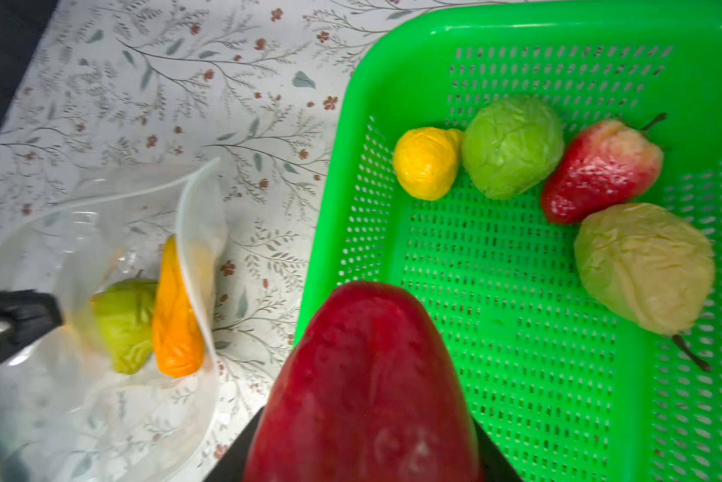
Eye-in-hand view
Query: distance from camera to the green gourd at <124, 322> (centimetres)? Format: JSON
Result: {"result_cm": 27.1}
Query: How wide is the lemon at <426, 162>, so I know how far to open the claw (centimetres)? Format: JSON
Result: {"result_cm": 5.3}
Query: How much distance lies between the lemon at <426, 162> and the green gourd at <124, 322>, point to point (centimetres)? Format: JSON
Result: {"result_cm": 30.0}
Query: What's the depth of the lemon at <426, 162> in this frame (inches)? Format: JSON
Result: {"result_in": 8.9}
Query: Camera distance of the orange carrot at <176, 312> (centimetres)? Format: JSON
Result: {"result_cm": 26.1}
